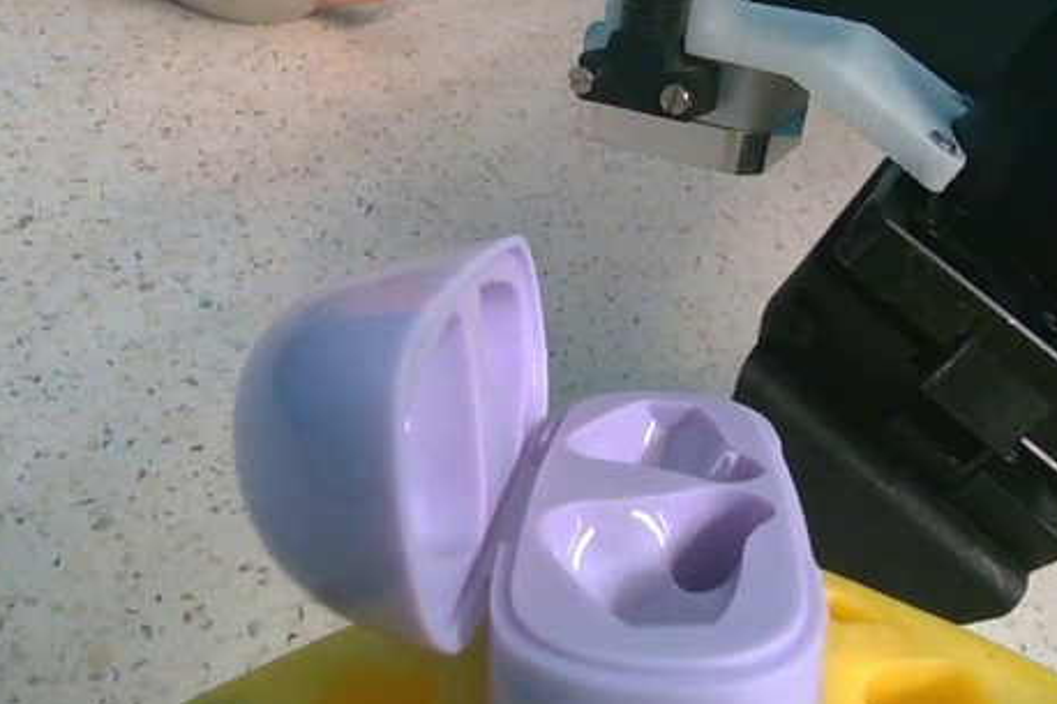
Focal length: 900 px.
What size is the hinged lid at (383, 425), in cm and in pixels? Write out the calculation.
Real size ≈ 2.5 cm
Opposite edges: (327, 604), (437, 256)
Size in pixels = √((437 - 327)² + (604 - 256)²) = 365 px
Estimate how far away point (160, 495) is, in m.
0.209
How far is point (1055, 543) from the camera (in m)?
0.144
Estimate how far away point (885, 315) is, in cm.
14.4
